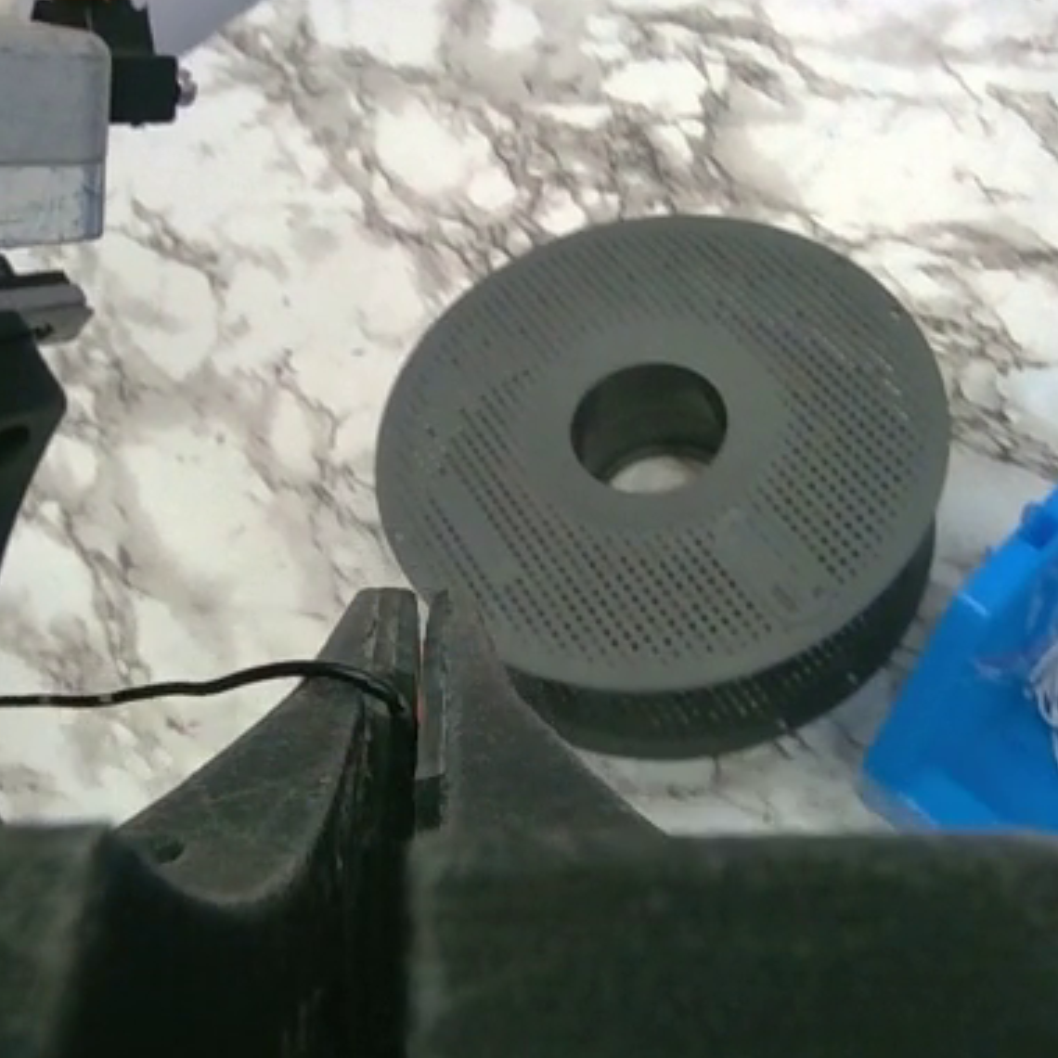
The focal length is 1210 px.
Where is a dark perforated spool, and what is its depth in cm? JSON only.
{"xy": [694, 608], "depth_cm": 38.4}
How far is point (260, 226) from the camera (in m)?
0.63
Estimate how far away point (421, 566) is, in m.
0.41
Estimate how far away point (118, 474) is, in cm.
56.0
